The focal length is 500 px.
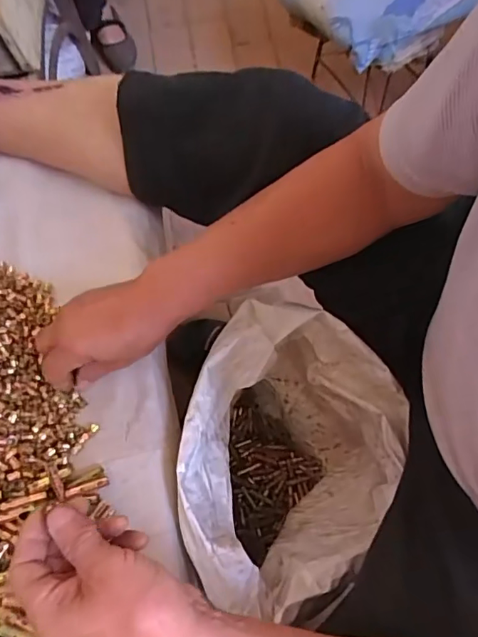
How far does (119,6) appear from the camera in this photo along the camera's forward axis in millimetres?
1516

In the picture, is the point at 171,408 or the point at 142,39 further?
the point at 142,39

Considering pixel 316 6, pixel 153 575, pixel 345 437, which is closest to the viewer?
pixel 153 575

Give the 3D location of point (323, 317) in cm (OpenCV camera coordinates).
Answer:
(9.1, 0.1, 53.9)

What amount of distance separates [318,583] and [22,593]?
10.06 inches

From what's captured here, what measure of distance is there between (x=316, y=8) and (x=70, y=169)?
782mm

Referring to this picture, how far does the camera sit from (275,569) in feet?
1.606

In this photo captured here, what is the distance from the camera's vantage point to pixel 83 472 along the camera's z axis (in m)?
0.469

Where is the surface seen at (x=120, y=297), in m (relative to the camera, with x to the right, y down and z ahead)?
(-0.104, -0.018, 0.448)

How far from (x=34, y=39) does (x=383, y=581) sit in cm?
93.6

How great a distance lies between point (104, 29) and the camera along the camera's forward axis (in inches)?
55.27

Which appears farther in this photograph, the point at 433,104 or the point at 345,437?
the point at 345,437

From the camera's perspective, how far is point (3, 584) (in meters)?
0.432

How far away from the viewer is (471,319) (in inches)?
13.80

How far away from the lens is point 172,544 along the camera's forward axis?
44.3 centimetres

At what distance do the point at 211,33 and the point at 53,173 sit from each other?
1.119m

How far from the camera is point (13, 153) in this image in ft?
2.046

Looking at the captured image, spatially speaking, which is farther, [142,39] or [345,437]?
[142,39]

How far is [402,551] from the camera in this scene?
1.336 ft

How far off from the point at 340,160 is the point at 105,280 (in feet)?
0.936

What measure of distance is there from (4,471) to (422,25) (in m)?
1.146

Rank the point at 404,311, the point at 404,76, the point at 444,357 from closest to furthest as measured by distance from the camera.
the point at 444,357 < the point at 404,311 < the point at 404,76

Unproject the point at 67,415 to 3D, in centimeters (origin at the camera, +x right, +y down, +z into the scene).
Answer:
(-16.6, 9.5, 49.0)
